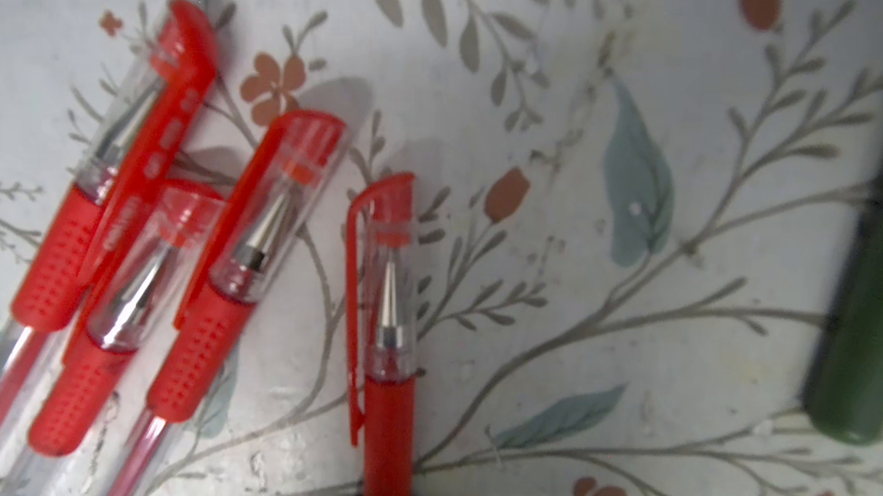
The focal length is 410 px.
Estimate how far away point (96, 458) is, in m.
0.098
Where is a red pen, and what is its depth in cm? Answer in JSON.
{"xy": [166, 85], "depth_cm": 7.1}
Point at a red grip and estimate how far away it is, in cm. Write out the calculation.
Pixel: (214, 323)
Endpoints: (164, 419), (226, 298)
Span in the image = sqrt((226 - 164)**2 + (419 - 298)**2) = 136 px
True span ~ 2.8 cm
Distance from the camera = focal length * true span / span in the image = 410 * 2.8 / 136 = 8.4 cm
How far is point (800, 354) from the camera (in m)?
0.082
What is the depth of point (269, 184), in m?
0.075
